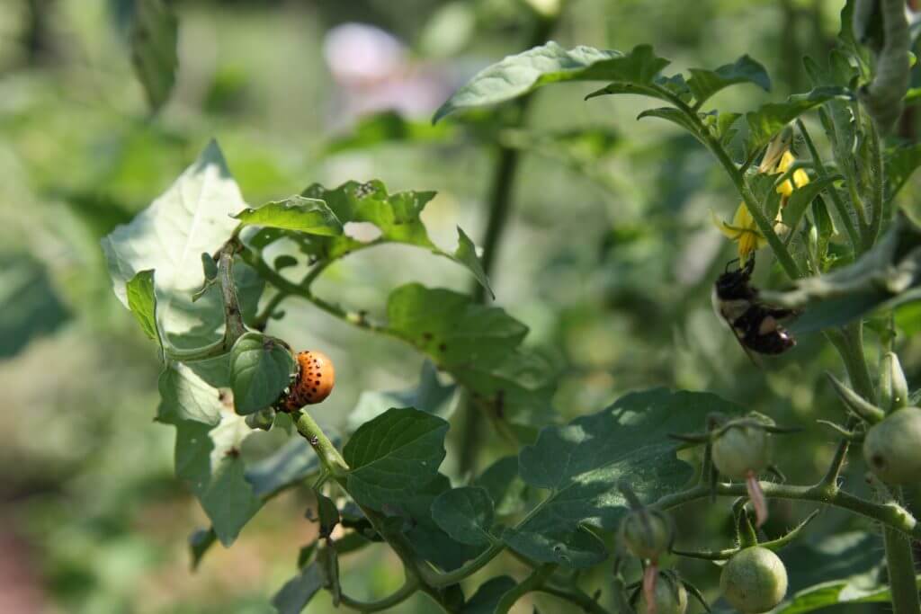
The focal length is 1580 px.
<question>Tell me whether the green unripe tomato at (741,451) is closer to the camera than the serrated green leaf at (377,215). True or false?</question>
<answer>True.</answer>
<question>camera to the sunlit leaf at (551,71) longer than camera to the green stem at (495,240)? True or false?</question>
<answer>False.</answer>
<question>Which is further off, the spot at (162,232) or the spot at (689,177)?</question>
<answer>The spot at (689,177).</answer>
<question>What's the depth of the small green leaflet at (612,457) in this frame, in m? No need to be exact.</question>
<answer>Around 0.31 m.</answer>
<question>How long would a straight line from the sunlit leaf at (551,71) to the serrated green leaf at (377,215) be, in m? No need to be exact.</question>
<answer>Around 0.06 m.</answer>
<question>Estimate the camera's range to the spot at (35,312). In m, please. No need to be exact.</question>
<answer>Around 0.52 m.</answer>
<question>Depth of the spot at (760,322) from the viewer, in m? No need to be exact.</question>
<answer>Around 0.29 m.</answer>
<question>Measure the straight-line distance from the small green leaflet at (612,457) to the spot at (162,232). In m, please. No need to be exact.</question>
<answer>Around 0.11 m.</answer>
